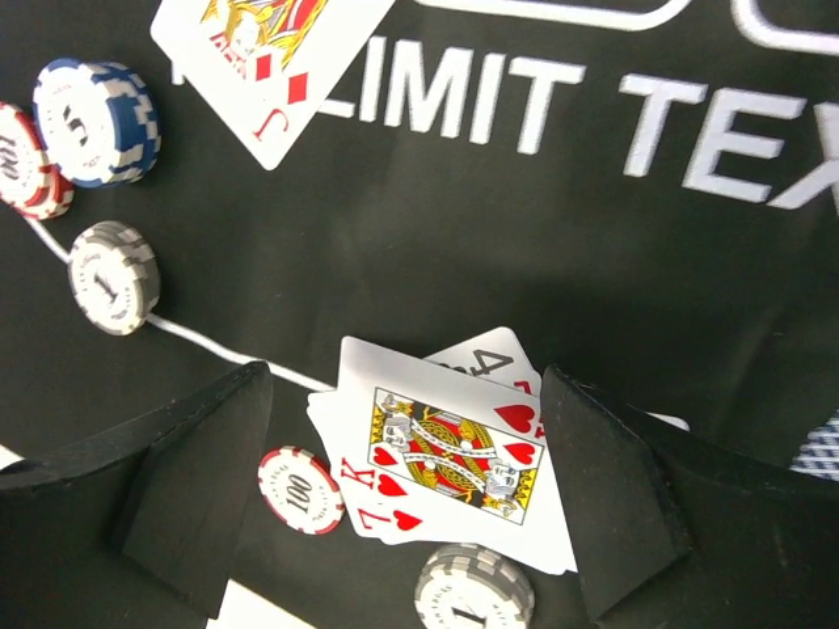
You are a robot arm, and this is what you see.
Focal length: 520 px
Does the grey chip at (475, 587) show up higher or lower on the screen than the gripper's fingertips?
lower
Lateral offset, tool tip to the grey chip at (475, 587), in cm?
right: 2.2
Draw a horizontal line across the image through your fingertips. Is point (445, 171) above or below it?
above
